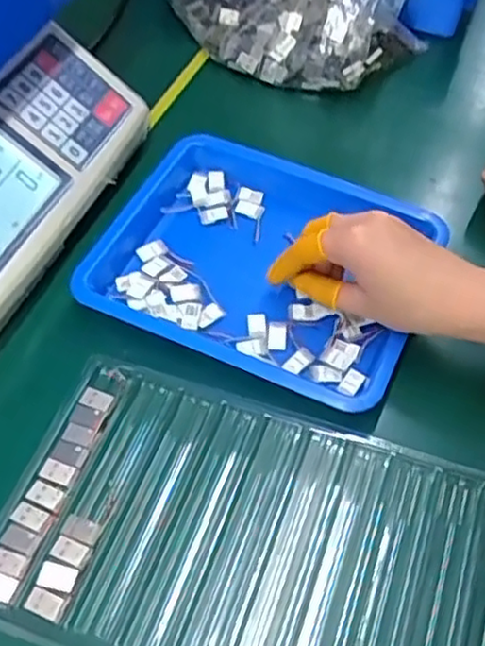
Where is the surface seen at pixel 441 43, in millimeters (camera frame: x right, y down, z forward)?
(188, -263, 638)

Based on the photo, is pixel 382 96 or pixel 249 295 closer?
pixel 249 295

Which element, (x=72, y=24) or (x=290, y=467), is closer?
(x=290, y=467)

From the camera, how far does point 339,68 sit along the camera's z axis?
0.583m

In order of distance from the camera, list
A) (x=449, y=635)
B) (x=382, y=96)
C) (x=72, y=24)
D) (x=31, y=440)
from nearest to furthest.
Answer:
(x=449, y=635)
(x=31, y=440)
(x=382, y=96)
(x=72, y=24)

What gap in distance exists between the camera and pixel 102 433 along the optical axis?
424mm

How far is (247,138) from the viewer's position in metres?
0.611

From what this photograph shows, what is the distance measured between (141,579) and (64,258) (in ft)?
0.726

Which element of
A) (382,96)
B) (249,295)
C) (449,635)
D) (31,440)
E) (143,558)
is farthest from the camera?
(382,96)

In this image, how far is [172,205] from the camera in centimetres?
52.2

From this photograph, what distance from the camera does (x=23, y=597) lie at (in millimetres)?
372

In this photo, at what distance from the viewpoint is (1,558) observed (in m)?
0.382

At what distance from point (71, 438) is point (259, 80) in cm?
35.7

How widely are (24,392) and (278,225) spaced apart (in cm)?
21.3

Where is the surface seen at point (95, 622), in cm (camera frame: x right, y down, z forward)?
(-7.5, 15.6, 36.5)

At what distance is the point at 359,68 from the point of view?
582mm

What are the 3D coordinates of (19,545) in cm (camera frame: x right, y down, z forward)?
(-12.0, 12.1, 38.6)

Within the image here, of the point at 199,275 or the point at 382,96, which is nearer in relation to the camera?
the point at 199,275

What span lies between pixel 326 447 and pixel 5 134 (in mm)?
297

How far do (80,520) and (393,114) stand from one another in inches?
16.70

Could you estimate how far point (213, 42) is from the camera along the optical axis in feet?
2.045

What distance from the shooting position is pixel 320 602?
0.373 m
